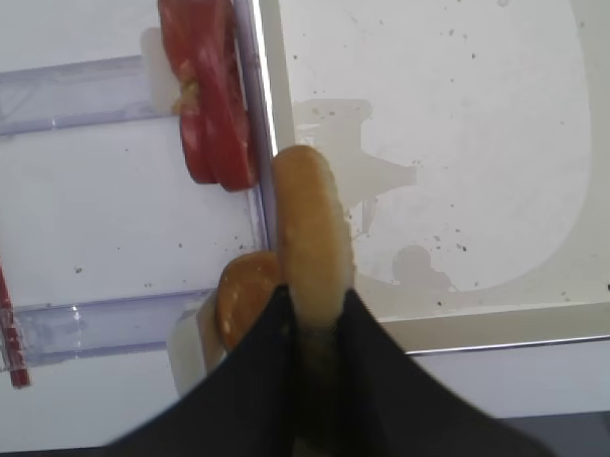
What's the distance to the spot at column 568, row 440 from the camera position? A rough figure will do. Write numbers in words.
Twelve inches.
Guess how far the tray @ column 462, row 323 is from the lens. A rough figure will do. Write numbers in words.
Eleven inches.
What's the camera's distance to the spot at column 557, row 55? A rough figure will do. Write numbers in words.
Ten inches.
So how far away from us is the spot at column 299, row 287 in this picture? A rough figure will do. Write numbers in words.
Four inches.
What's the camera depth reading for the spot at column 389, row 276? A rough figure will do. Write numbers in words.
Eleven inches.
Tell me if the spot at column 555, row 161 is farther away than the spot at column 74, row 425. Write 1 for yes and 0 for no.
0
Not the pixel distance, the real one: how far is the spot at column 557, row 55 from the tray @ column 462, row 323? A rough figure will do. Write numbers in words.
Six inches.
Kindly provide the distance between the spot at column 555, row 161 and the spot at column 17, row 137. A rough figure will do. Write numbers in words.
Twelve inches.
